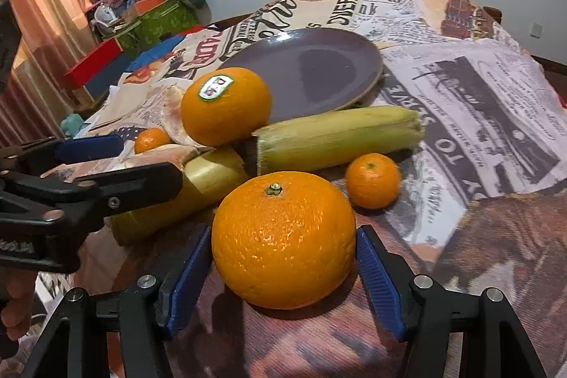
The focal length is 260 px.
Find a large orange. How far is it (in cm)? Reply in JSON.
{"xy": [284, 231], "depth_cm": 9.3}
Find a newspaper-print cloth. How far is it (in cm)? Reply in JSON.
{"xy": [503, 201], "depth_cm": 13.4}
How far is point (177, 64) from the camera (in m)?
0.389
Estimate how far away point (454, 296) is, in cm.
6.5
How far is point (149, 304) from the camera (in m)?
0.063
